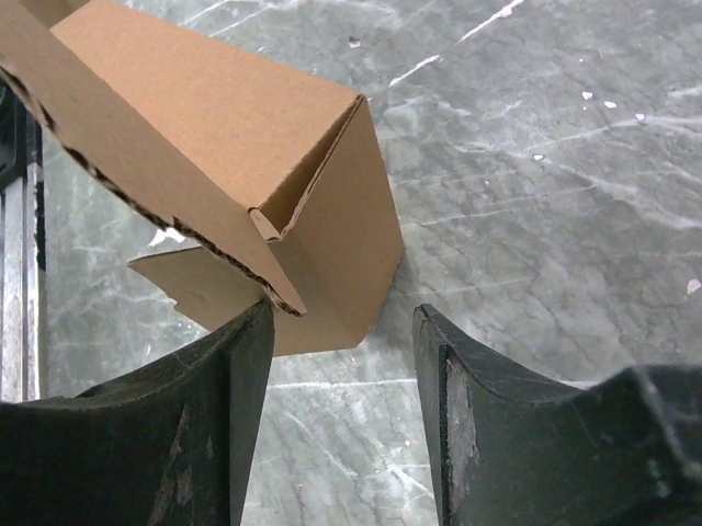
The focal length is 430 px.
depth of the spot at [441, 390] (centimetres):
10.2
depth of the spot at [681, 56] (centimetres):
18.1
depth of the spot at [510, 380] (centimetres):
8.0
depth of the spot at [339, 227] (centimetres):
14.2
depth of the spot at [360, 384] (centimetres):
19.8
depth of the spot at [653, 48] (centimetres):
18.6
